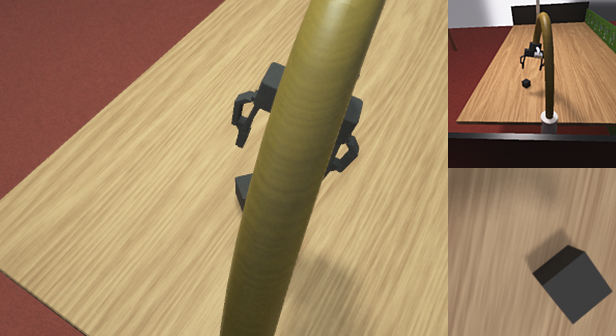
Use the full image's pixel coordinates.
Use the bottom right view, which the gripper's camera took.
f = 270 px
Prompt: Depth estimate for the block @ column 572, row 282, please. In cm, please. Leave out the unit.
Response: 21.2

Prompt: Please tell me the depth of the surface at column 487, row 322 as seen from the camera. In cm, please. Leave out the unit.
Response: 24.9

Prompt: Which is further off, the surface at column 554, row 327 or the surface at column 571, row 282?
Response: surface at column 554, row 327

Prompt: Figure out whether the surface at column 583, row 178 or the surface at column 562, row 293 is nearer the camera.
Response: surface at column 562, row 293

